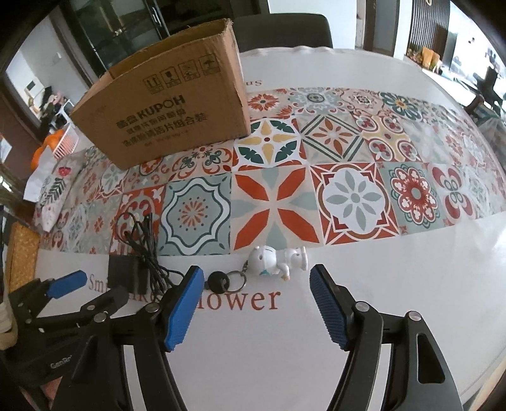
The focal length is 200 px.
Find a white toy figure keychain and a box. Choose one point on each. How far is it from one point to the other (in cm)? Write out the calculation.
White toy figure keychain: pixel (264, 261), depth: about 15.5 cm
Box: pixel (176, 96), depth: about 17.3 cm
Difference in the image plane: about 19.5 cm
Depth difference = 17.3 - 15.5 = 1.8 cm
Distance = sqrt(difference in the image plane^2 + depth difference^2) = sqrt(19.5^2 + 1.8^2) = 19.6 cm
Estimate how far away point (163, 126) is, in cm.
21.2
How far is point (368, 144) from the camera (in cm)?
21.9
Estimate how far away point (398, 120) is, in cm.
23.3
